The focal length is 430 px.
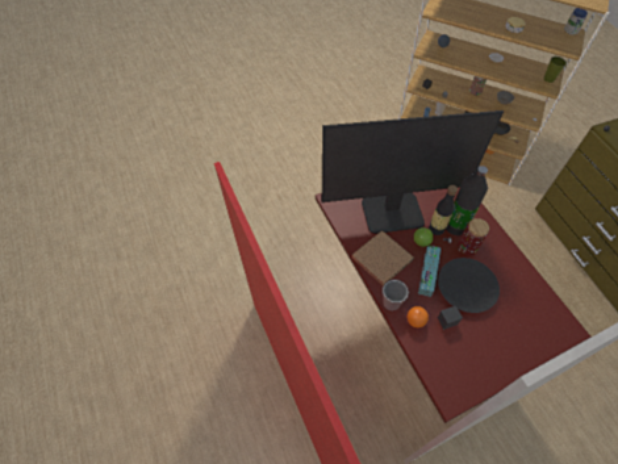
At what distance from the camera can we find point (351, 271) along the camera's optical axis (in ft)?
7.599

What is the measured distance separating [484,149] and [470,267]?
409 mm

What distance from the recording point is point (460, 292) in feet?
4.688

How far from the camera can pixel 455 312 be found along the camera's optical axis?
4.380ft

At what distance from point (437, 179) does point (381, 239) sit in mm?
289

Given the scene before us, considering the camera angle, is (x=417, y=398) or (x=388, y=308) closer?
(x=388, y=308)

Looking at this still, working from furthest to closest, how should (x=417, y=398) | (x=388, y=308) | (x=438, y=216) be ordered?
(x=417, y=398) → (x=438, y=216) → (x=388, y=308)

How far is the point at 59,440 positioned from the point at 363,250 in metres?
1.523

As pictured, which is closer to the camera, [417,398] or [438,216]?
[438,216]

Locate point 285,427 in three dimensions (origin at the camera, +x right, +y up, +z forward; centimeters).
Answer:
(-9.9, -86.2, 187.2)

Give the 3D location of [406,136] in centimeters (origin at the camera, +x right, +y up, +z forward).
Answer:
(30.0, 29.2, 130.2)

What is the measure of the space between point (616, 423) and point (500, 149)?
1.572m

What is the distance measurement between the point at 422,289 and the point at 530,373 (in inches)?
25.79

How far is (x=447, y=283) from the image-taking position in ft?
4.746

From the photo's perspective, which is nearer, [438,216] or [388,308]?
[388,308]

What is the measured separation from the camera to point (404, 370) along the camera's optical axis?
2.002 metres

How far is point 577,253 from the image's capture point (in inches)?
90.13

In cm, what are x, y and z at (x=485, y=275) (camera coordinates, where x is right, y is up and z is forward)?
(62.1, -15.2, 145.5)

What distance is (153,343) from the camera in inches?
83.05

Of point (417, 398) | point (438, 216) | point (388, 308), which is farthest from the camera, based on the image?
point (417, 398)

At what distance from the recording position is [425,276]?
1427mm

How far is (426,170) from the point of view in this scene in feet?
4.737

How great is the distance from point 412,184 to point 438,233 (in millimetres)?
215
